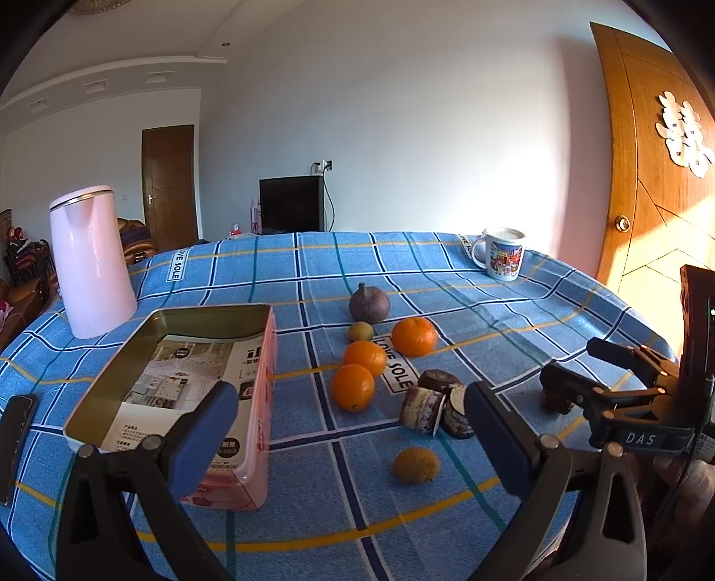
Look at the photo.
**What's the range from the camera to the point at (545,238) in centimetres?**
96 centimetres

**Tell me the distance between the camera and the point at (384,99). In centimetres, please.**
125 centimetres

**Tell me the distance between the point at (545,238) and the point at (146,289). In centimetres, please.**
139 centimetres

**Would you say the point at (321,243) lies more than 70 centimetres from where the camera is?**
nope

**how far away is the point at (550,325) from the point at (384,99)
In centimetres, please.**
153 centimetres

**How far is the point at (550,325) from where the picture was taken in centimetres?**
34 centimetres

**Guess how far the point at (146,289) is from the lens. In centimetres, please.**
40 centimetres

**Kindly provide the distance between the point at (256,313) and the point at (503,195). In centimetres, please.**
122 centimetres

